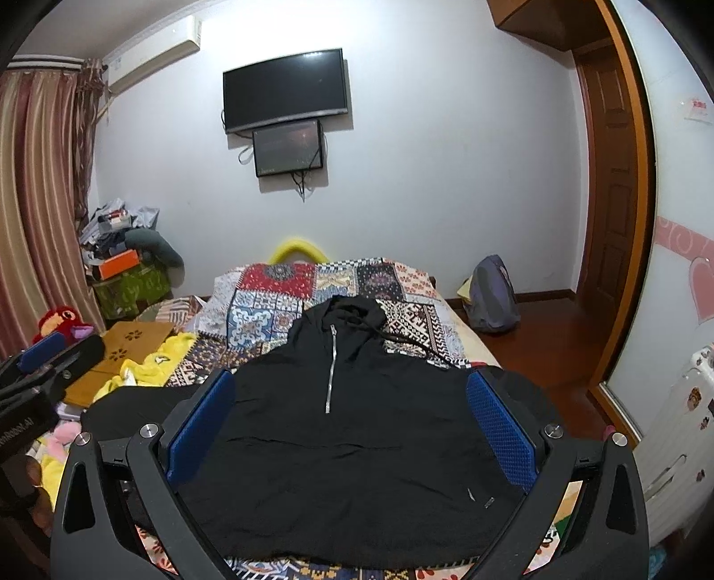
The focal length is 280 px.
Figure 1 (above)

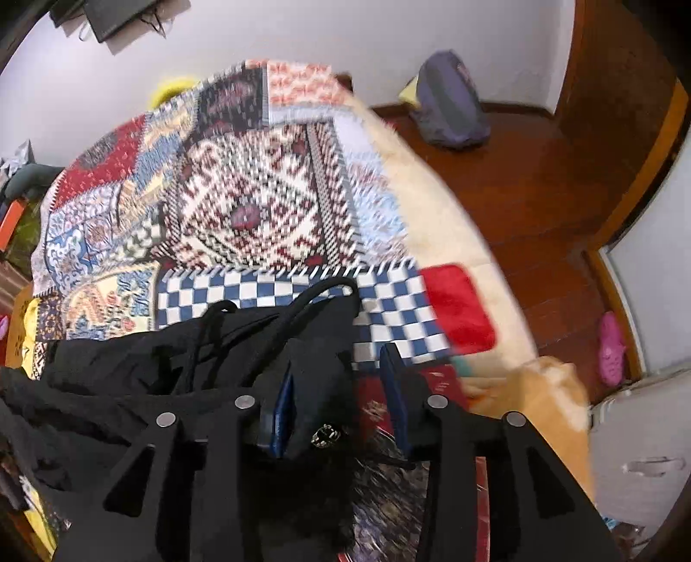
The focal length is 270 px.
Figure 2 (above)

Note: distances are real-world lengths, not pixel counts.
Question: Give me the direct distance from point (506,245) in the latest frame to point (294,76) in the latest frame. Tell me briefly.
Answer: Approximately 80.4 cm.

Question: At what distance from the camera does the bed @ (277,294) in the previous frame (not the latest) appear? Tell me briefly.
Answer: Somewhere near 83.0 cm.

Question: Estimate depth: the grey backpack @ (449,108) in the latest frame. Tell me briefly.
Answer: Roughly 84.0 cm from the viewpoint.

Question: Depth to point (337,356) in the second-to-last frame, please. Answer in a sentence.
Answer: Point (337,356) in the second-to-last frame sits about 54.0 cm away.

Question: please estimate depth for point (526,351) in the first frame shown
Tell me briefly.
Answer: Maybe 126.8 cm.

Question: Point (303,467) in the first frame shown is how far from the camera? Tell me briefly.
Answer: Looks like 32.2 cm.

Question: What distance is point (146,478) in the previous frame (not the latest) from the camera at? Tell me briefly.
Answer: Looks like 4.5 cm.

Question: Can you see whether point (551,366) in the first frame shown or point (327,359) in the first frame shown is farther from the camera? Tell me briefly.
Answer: Point (551,366) in the first frame shown, by depth.

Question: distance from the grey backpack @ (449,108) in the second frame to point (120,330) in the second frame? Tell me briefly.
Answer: Straight line: 120.7 cm.

